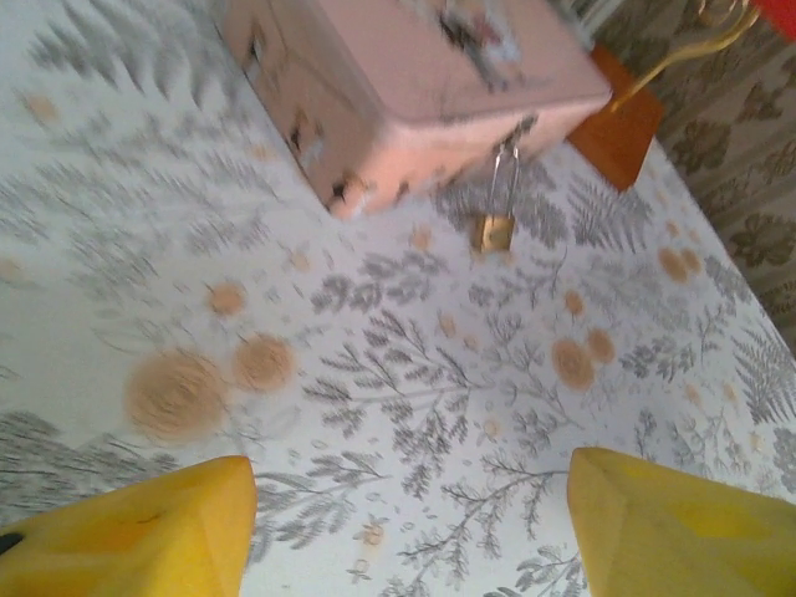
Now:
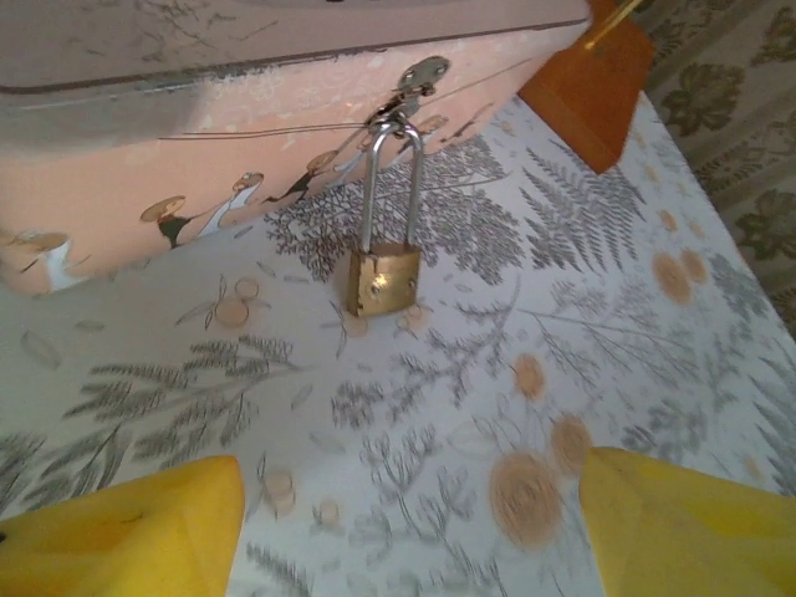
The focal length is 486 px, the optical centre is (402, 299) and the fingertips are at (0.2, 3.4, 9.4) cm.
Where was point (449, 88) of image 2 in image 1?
[534, 132]
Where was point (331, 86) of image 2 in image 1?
[491, 127]
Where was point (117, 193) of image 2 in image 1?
[402, 167]
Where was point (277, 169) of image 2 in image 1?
[451, 168]
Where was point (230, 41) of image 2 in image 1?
[461, 105]
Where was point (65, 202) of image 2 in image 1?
[389, 169]
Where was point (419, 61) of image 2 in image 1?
[525, 115]
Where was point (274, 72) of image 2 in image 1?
[475, 119]
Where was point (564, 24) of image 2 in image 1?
[597, 94]
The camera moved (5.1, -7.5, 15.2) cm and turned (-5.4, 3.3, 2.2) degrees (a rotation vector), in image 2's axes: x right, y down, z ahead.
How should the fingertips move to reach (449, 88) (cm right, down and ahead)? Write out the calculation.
In image 1: (534, 132)
Lens distortion: small
Without the rotation = (534, 132) rotated by (5.4, -3.3, -2.2) degrees = (501, 77)
Disparity in x = 501 - 449 = 52 px
Pixels from centre = 501 - 402 = 99 px
Depth = (focal length * move right - pixels from centre * move ahead) / disparity = (486 * 5.1 - 99 * 15.2) / 52 = (2478.6 - 1504.8) / 52 = 973.8 / 52 = 18.7 cm
Right of the camera = (x - centre x) * depth / focal length = (449 - 402) * 18.7 / 486 = 1.8 cm
Down from the camera = (y - centre y) * depth / focal length = (88 - 299) * 18.7 / 486 = -8.1 cm
From the fingertips = (right, down, depth) - fingertips = (1.8, -8.1, 18.7) - (0.2, 3.4, 9.4) = (1.6, -11.5, 9.3) cm
Between the fingers? no
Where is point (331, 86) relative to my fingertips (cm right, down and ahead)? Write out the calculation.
In image 1: (491, 127)
Lens distortion: small
Without the rotation = (491, 127) rotated by (5.4, -3.3, -2.2) degrees = (457, 72)
Disparity in x = 457 - 331 = 126 px
Pixels from centre = 457 - 402 = 55 px
Depth = (focal length * move right - pixels from centre * move ahead) / disparity = (486 * 5.1 - 55 * 15.2) / 126 = (2478.6 - 836) / 126 = 1642.6 / 126 = 13.0 cm
Right of the camera = (x - centre x) * depth / focal length = (331 - 402) * 13.0 / 486 = -1.9 cm
Down from the camera = (y - centre y) * depth / focal length = (86 - 299) * 13.0 / 486 = -5.7 cm
From the fingertips = (right, down, depth) - fingertips = (-1.9, -5.7, 13.0) - (0.2, 3.4, 9.4) = (-2.1, -9.1, 3.6) cm
Between the fingers? no
